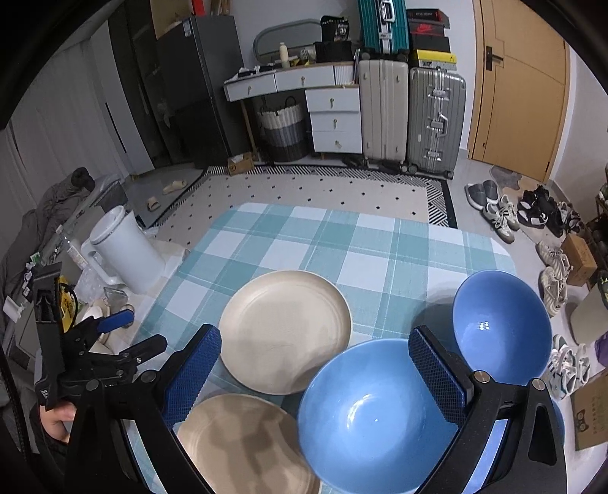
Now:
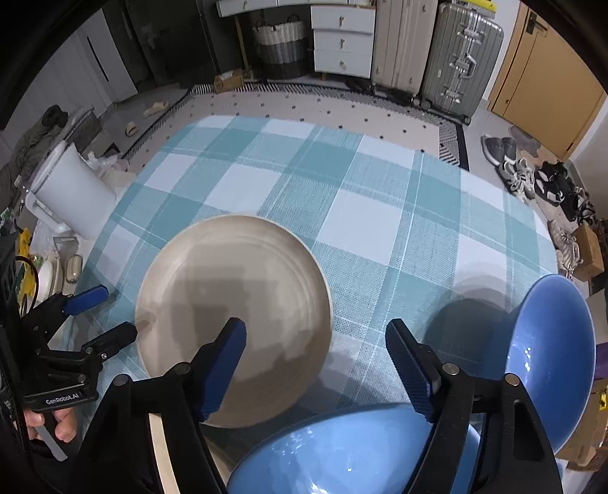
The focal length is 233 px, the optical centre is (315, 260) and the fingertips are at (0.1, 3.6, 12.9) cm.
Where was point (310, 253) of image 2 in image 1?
[337, 290]
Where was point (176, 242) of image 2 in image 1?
[248, 288]
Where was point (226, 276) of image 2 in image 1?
[285, 308]
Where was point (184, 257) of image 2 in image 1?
[256, 296]
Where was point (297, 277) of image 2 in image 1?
[330, 306]
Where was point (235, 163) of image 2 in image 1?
[276, 239]
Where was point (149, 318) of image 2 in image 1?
[232, 340]
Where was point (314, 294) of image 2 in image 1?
[341, 314]
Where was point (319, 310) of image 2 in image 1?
[343, 323]
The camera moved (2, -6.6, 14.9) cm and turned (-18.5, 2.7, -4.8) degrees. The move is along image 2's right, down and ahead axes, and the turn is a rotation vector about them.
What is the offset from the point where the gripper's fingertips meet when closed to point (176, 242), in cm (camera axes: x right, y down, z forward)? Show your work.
In image 1: (248, 288)
Lens distortion: too large to triangulate
Depth by eye ≈ 22.2 cm
Right of the camera ≈ -15.2 cm
Down from the camera ≈ -2.0 cm
From the fingertips = (right, down, depth) − fingertips = (-15.2, -2.0, 22.2) − (0.1, 3.6, 12.9) = (-15.3, -5.6, 9.3) cm
Between the fingers? no
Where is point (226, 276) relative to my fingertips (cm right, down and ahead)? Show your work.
In image 1: (285, 308)
Lens distortion: small
Without the rotation = (285, 308) rotated by (18.5, -2.7, 4.8) degrees = (273, 229)
Disparity in x = 273 − 226 = 47 px
Pixels from centre = 273 − 315 = -42 px
Depth = (focal length × move right − pixels from centre × move ahead) ÷ disparity = (233 × 2 − (-42) × 14.9) ÷ 47 = (466 − (-625.8)) ÷ 47 = 1091.8 ÷ 47 = 23.2 cm
Right of the camera ≈ -9.4 cm
Down from the camera ≈ 1.7 cm
From the fingertips = (right, down, depth) − fingertips = (-9.4, 1.7, 23.2) − (0.1, 3.6, 12.9) = (-9.5, -1.9, 10.3) cm
Between the fingers? no
